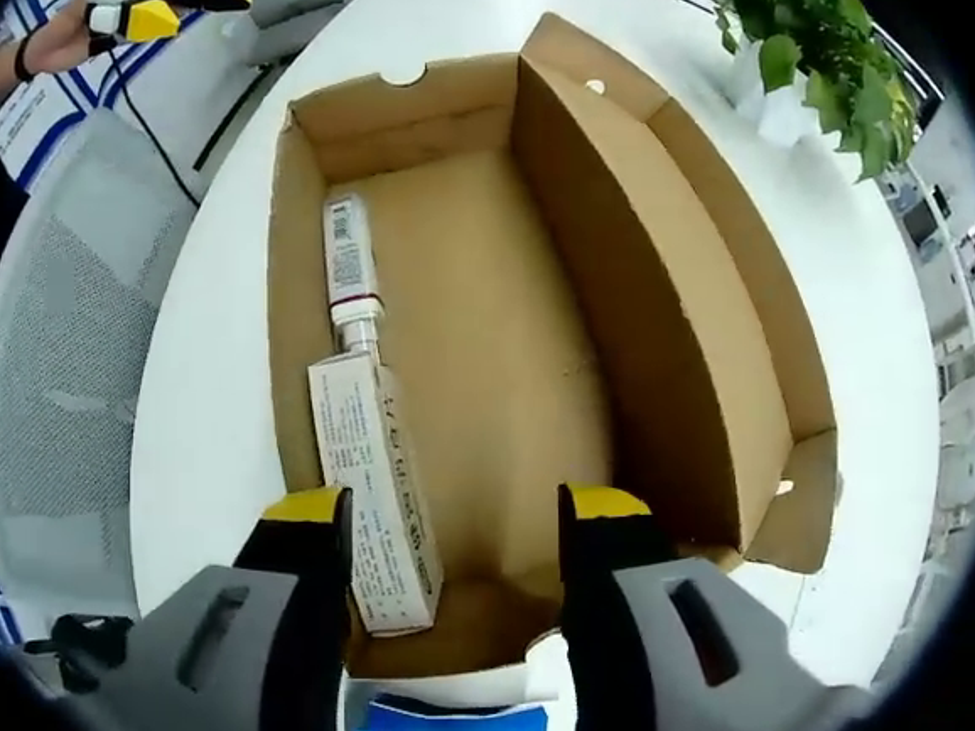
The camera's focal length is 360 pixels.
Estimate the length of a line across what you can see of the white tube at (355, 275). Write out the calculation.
Real size ≈ 2.8 cm
Opposite edges: (327, 280), (376, 273)
Size in pixels = sqrt((376 - 327)^2 + (280 - 273)^2) = 49 px
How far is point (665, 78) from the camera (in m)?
0.312
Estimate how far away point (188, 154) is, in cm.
125.4
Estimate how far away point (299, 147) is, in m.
0.183
